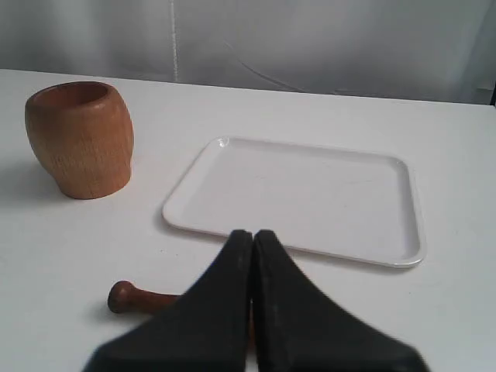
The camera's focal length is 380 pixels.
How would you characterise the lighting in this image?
Bright and fairly even
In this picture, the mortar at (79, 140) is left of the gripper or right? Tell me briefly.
My answer: left.
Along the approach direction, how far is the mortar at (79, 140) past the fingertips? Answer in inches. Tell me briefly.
About 10.8 inches, forward only.
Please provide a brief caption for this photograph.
Brown vessel and white tray on table
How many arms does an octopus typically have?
An octopus typically has eight arms.
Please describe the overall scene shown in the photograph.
A white surface holds a brown, rounded vessel on the left and an empty, shallow white tray with rounded corners. Nearer the camera lies a brown object with a knobbed handle, partly hidden by a dark gripper that extends into view from the bottom edge. A plain grey backdrop stands behind the surface.
